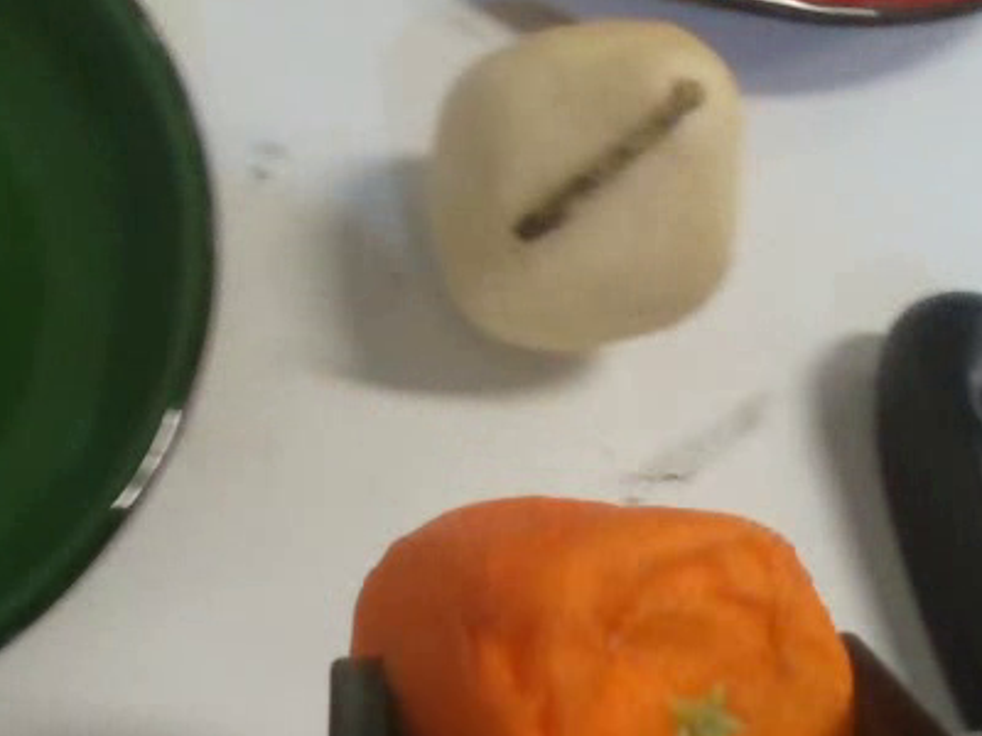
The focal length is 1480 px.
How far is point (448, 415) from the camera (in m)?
0.36
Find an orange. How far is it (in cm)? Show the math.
Pixel: (607, 700)
Opposite edges: (398, 709), (853, 709)
Size in the image = 853 − 398 = 455 px
True size ≈ 4.9 cm
Distance from the camera = focal length × true size ÷ size in the image = 1480 × 4.9 ÷ 455 = 15.9 cm
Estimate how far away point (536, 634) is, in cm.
15.5
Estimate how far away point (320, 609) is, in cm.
34.2
